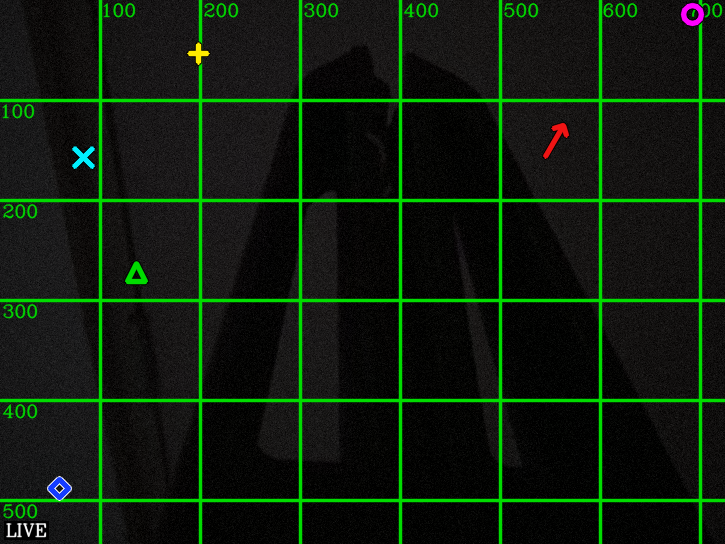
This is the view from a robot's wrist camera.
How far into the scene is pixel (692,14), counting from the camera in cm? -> Pixel (692,14) sits about 70.5 cm away.
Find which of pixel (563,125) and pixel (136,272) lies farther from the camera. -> Pixel (136,272) is the more distant one.
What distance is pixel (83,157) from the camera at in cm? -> About 81.9 cm.
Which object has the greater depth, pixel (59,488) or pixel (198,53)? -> Looks like pixel (59,488).
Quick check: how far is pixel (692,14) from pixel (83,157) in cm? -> About 40.0 cm.
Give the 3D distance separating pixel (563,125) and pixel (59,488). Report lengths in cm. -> approx 54.2 cm
